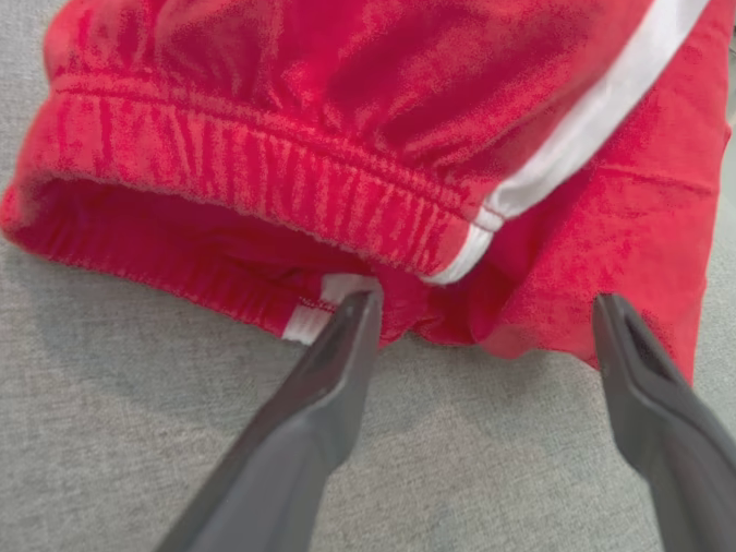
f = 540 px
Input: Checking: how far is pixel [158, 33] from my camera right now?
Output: 8.9 centimetres
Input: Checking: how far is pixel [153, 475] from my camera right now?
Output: 12.5 centimetres
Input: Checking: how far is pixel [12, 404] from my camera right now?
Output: 12.2 centimetres
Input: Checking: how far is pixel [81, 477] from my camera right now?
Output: 11.9 centimetres
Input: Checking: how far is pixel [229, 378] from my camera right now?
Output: 14.3 centimetres
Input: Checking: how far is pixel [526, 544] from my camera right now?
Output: 15.2 centimetres
